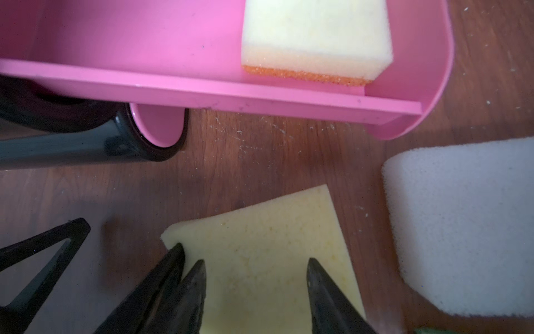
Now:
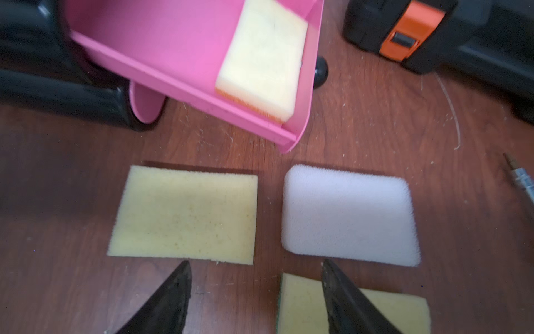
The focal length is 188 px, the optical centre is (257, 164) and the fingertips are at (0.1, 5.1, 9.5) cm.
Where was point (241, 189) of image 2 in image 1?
[307, 214]
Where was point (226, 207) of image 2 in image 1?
[294, 250]
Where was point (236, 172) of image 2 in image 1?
[294, 187]
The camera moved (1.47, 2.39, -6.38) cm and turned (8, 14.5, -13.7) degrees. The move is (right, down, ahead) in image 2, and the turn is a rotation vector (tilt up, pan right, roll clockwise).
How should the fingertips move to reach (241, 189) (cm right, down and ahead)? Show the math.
Same point in image 1: (307, 214)
Lens distortion: small
With the camera's turn undone = (307, 214) rotated by (-8, -14.5, 13.7) degrees = (243, 247)
Disparity in y = 247 - 189 = 58 px
Pixels from centre = 247 - 164 = 83 px
Depth = (focal length · move down - pixels from centre · move ahead) / disparity = (188 · 2.39 - 83 · (-6.38)) / 58 = (449.32 - (-529.54)) / 58 = 978.86 / 58 = 16.9 cm
Right of the camera ≈ -1.4 cm
Down from the camera ≈ 2.1 cm
From the fingertips = (right, down, depth) - fingertips = (-1.4, 2.1, 16.9) - (0.1, 5.1, 9.5) = (-1.5, -3.0, 7.4) cm
Would the fingertips close on that exact spot? no
